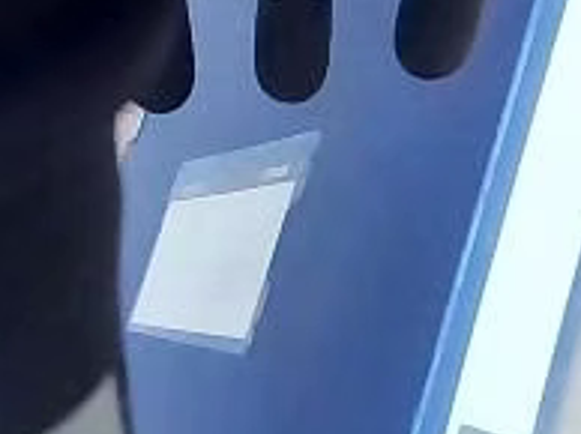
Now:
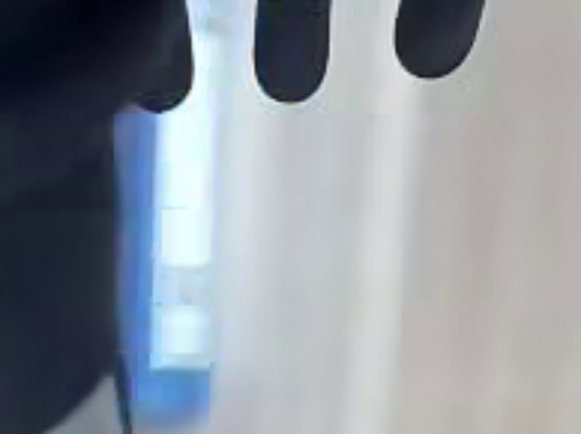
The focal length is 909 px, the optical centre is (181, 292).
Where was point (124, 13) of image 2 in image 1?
on the gripper
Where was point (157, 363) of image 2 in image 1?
out of view
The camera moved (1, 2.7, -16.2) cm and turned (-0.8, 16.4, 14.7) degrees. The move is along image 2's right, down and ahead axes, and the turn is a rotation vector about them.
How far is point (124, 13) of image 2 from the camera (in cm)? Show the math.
Same point in image 1: it moves with the camera, so can't triangulate
Depth by eye ≈ 6.4 cm
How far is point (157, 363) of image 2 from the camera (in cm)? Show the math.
Same point in image 1: out of view, so can't triangulate
Depth by eye ≈ 35.3 cm
